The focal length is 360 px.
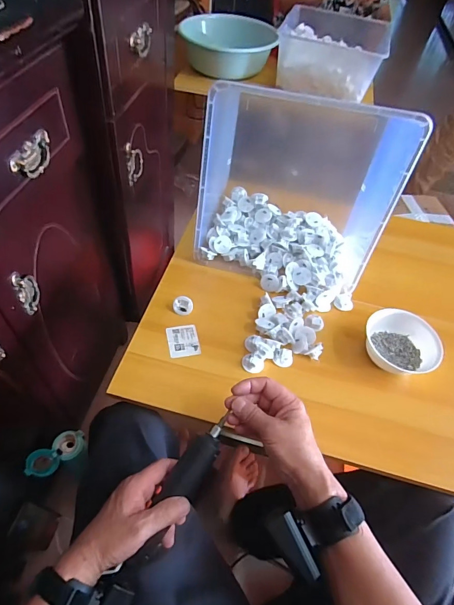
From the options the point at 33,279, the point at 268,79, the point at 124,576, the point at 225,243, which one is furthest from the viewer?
the point at 268,79

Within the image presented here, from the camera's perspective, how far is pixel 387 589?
32.8cm

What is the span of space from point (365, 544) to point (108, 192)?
70.1 cm

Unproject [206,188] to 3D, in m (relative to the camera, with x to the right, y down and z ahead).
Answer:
(-0.034, -0.184, 0.606)

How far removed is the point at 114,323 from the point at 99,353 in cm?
9.2

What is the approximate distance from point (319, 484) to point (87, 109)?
0.65 m

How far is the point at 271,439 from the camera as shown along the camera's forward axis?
403 mm

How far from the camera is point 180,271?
67.0 centimetres

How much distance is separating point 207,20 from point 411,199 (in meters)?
0.80

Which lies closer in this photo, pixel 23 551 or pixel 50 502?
pixel 23 551

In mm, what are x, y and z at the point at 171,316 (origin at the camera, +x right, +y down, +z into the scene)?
(-94, 25, 609)

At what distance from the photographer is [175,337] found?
585mm

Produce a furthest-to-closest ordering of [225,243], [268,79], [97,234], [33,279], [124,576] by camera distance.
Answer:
[268,79]
[97,234]
[225,243]
[33,279]
[124,576]

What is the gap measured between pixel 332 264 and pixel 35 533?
32.21 inches

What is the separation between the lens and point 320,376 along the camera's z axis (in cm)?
57.9

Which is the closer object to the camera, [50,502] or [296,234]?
[296,234]

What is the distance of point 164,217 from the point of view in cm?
112.9

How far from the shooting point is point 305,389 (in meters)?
0.57

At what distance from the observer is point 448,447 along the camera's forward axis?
52.8 centimetres

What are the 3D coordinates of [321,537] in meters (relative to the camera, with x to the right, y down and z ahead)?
(0.098, 0.245, 0.368)

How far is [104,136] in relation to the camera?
65.8cm

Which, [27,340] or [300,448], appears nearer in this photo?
[300,448]

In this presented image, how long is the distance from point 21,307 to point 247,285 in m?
0.38
